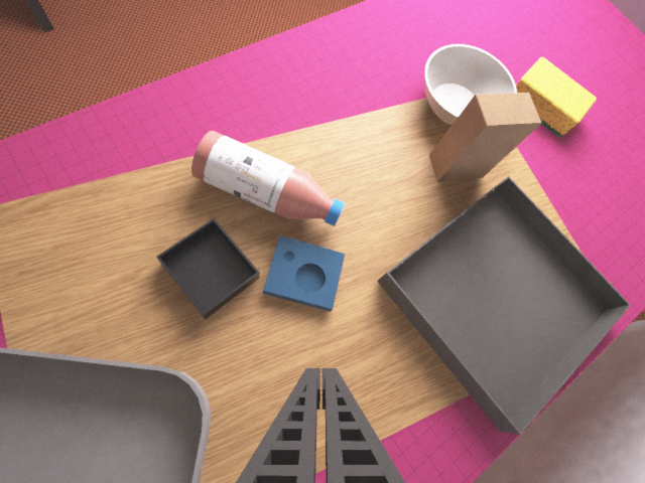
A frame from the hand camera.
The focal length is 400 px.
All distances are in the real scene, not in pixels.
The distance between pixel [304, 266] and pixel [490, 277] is 23.5 centimetres.
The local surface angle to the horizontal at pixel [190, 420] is 0°.
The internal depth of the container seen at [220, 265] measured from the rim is 2.2 centimetres.
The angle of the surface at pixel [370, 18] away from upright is 90°.
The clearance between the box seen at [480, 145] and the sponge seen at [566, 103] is 12.8 centimetres.
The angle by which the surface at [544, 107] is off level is 90°.
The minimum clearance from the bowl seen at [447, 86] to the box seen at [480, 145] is 1.4 centimetres.
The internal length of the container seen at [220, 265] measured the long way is 7.7 centimetres.
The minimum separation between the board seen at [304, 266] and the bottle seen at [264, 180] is 2.1 centimetres.
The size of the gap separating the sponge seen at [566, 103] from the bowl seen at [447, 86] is 2.8 centimetres.
